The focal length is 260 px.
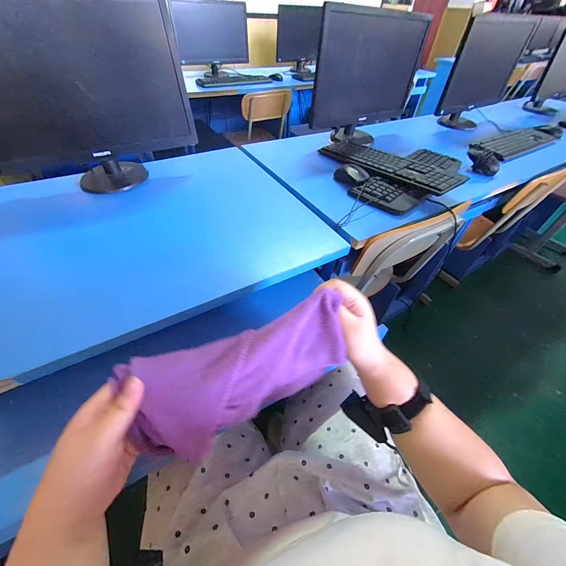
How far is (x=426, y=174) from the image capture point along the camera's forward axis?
663 millimetres

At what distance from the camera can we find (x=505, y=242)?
61.59 inches

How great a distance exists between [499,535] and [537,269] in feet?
6.693

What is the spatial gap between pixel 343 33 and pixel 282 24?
52.64 inches

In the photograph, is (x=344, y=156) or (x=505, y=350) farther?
(x=505, y=350)

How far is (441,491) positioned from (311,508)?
16.9 cm

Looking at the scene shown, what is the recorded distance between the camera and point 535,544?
216 millimetres

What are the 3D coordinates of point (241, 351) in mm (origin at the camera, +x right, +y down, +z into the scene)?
(-42, 70, 263)

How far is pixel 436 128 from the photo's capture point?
1.094 m

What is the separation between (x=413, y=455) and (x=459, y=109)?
142.2 centimetres

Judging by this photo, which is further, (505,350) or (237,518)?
(505,350)

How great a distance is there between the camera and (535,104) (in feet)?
4.658

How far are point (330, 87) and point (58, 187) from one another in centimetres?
78.0

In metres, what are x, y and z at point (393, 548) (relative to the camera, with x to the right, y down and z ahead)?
(0.087, 0.210, 0.203)

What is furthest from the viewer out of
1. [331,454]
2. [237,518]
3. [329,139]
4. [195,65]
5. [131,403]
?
[195,65]

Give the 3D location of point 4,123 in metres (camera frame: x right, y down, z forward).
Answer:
(-0.549, -0.316, 0.506)

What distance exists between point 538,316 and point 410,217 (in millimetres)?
1224

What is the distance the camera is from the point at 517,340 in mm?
1284

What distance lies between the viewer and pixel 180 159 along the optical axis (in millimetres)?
732

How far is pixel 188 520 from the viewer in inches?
14.26

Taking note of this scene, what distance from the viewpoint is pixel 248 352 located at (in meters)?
0.262

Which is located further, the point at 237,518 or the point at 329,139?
the point at 329,139

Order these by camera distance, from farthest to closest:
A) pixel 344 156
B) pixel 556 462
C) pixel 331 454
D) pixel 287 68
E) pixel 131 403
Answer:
pixel 287 68, pixel 556 462, pixel 344 156, pixel 331 454, pixel 131 403
